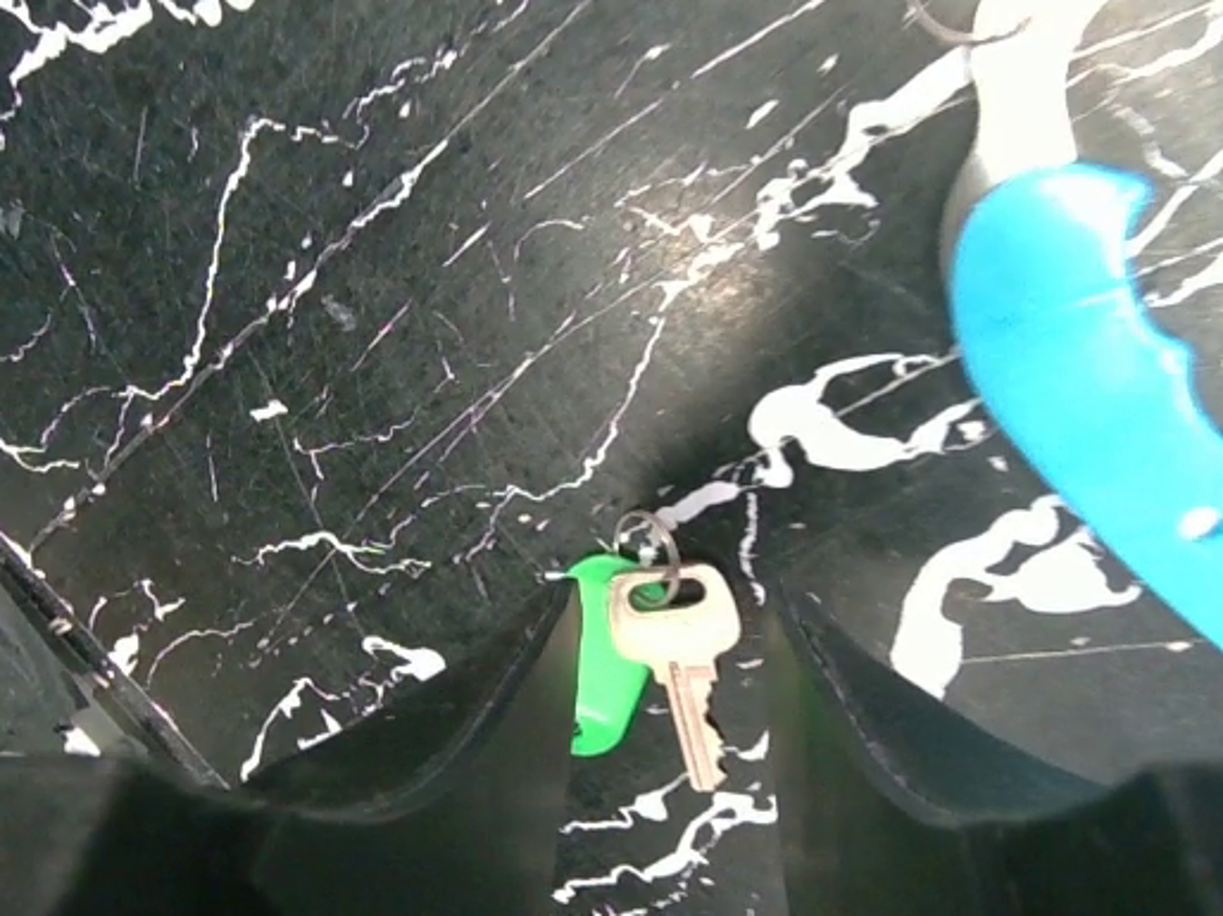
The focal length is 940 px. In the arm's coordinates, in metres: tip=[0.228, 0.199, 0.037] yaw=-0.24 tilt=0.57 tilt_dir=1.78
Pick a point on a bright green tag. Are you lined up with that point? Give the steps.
Bright green tag: at (603, 672)
Going straight down, the gripper lands at: (708, 539)
Gap right in the image ~ -0.020 m
Gap up in the image ~ -0.031 m
Image right, in the arm's axes = (cos(yaw), sin(yaw)) = (cos(-0.24), sin(-0.24)) = (0.971, -0.238)
Image up, in the arm's axes = (-sin(yaw), cos(yaw)) = (0.238, 0.971)
Move = gap right * image right + gap up * image up = -0.020 * (0.971, -0.238) + (-0.031) * (0.238, 0.971) = (-0.027, -0.025) m
New position = tip + move = (0.228, 0.199) + (-0.027, -0.025) = (0.201, 0.174) m
Distance to move = sqrt((-0.027)**2 + (-0.025)**2) = 0.037 m
Lined up (within 0.02 m)? 0.037 >= 0.02, so no
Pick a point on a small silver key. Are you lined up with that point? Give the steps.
Small silver key: at (684, 648)
Going straight down, the gripper lands at: (708, 539)
Gap right in the image ~ -0.005 m
Gap up in the image ~ -0.023 m
Image right, in the arm's axes = (cos(yaw), sin(yaw)) = (cos(-0.24), sin(-0.24)) = (0.971, -0.238)
Image up, in the arm's axes = (-sin(yaw), cos(yaw)) = (0.238, 0.971)
Move = gap right * image right + gap up * image up = -0.005 * (0.971, -0.238) + (-0.023) * (0.238, 0.971) = (-0.010, -0.021) m
New position = tip + move = (0.228, 0.199) + (-0.010, -0.021) = (0.218, 0.178) m
Distance to move = sqrt((-0.010)**2 + (-0.021)**2) = 0.023 m
Lined up (within 0.02 m)? 0.023 >= 0.02, so no
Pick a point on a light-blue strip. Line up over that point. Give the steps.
Light-blue strip: at (1155, 493)
Going straight down, the gripper lands at: (708, 539)
Gap right in the image ~ 0.072 m
Gap up in the image ~ 0.019 m
Image right, in the arm's axes = (cos(yaw), sin(yaw)) = (cos(-0.24), sin(-0.24)) = (0.971, -0.238)
Image up, in the arm's axes = (-sin(yaw), cos(yaw)) = (0.238, 0.971)
Move = gap right * image right + gap up * image up = 0.072 * (0.971, -0.238) + 0.019 * (0.238, 0.971) = (0.074, 0.001) m
New position = tip + move = (0.228, 0.199) + (0.074, 0.001) = (0.302, 0.200) m
Distance to move = sqrt(0.074**2 + 0.001**2) = 0.074 m
Lined up to begin with (within 0.02 m)? 0.074 >= 0.02, so no
